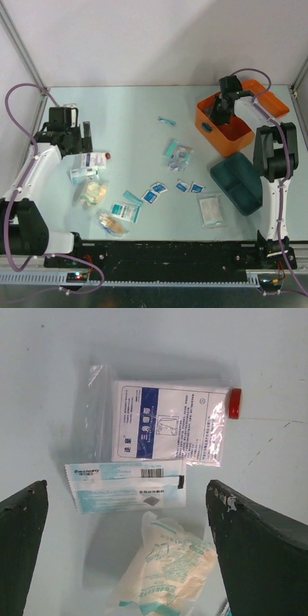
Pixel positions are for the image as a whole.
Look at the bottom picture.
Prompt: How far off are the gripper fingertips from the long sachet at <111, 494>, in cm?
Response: Estimated at 12.9 cm.

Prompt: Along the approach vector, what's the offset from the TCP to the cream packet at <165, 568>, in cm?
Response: The cream packet at <165, 568> is 1.0 cm ahead.

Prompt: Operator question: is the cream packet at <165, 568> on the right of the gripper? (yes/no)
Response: Yes.

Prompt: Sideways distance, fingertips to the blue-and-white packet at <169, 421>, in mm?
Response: It's 35 mm right.

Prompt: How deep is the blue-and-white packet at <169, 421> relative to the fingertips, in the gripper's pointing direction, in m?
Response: Approx. 0.092 m.

